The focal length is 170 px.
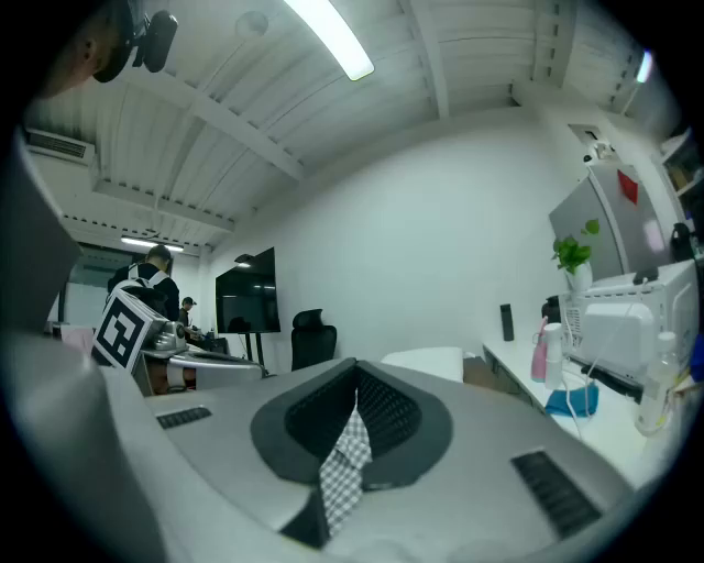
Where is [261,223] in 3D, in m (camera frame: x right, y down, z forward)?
(-1.320, -0.803, 2.129)

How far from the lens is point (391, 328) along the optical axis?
1156 millimetres

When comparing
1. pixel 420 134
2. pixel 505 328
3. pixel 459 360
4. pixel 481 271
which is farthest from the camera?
pixel 420 134

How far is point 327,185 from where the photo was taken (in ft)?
5.29

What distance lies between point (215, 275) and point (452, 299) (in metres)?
3.93

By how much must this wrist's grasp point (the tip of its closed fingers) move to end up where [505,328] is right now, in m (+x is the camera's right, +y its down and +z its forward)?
(0.891, 0.229, 0.638)

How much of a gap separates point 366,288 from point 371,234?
438mm

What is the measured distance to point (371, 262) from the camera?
128.7cm

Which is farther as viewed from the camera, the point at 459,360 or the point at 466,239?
the point at 466,239

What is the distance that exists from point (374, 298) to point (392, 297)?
0.14 meters

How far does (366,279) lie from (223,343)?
278.3 centimetres

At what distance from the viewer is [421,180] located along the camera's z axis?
115.6 centimetres

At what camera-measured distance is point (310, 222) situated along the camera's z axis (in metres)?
1.65

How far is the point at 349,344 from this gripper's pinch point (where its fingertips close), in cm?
127.9

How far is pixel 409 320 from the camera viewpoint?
1102mm

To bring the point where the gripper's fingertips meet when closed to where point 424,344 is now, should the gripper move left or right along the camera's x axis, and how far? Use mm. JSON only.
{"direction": "right", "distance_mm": 486}

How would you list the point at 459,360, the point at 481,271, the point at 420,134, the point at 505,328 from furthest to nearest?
the point at 420,134 → the point at 481,271 → the point at 505,328 → the point at 459,360

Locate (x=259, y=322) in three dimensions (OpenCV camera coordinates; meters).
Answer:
(-0.815, 0.371, 1.294)

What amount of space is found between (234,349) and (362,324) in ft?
7.43

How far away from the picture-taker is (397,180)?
4.108 feet

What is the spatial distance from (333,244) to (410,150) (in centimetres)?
112.0

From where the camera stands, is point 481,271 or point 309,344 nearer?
point 481,271

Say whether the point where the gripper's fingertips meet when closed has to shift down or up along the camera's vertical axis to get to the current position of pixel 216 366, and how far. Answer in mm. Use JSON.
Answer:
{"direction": "down", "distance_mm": 31}

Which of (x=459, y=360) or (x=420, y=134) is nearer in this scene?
(x=459, y=360)

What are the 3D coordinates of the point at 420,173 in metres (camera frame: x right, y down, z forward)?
(0.548, -0.871, 1.163)

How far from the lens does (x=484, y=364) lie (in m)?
0.63

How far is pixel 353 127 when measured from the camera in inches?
52.43
